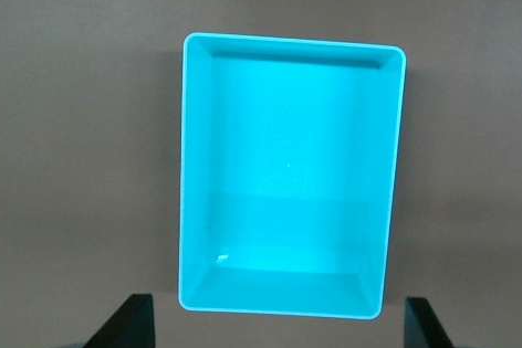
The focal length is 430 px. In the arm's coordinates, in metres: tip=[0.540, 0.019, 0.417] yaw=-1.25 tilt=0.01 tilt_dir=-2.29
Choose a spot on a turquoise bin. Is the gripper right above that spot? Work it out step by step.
Turquoise bin: at (290, 124)
Where the gripper would land: (298, 158)
Gap right in the image: about -0.010 m
Gap up in the image: about 0.045 m
Image right, in the arm's axes = (cos(yaw), sin(yaw)) = (cos(-1.25), sin(-1.25)) = (0.315, -0.949)
Image up, in the arm's axes = (-sin(yaw), cos(yaw)) = (0.949, 0.315)
Move = gap right * image right + gap up * image up = -0.010 * (0.315, -0.949) + 0.045 * (0.949, 0.315) = (0.040, 0.024) m
Goal = tip + move = (0.540, 0.019) + (0.040, 0.024) = (0.580, 0.043) m
Length of the move = sqrt(0.040^2 + 0.024^2) = 0.047 m
Lined up (within 0.02 m)? 0.047 >= 0.02, so no
